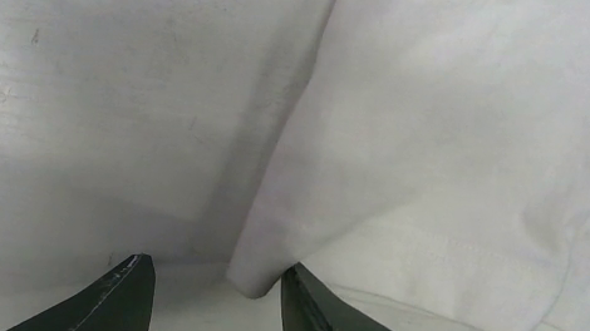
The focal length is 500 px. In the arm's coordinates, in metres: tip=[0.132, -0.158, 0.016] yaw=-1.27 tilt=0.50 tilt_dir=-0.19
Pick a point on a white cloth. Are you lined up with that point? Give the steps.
White cloth: pixel (450, 177)
Going straight down, the gripper lands at: (211, 259)
Gap right in the picture ≈ 0.078 m
Gap up in the picture ≈ 0.022 m
Picture right, in the arm's axes = (cos(yaw), sin(yaw)) = (cos(-1.27), sin(-1.27)) = (0.296, -0.955)
Picture up, in the arm's axes = (-sin(yaw), cos(yaw)) = (0.955, 0.296)
Move = gap right * picture right + gap up * picture up = 0.078 * (0.296, -0.955) + 0.022 * (0.955, 0.296) = (0.044, -0.068) m
New position = tip + move = (0.132, -0.158) + (0.044, -0.068) = (0.176, -0.226) m
Distance to move = sqrt(0.044^2 + (-0.068)^2) = 0.081 m
Lined up (within 0.02 m)? 0.081 >= 0.02, so no
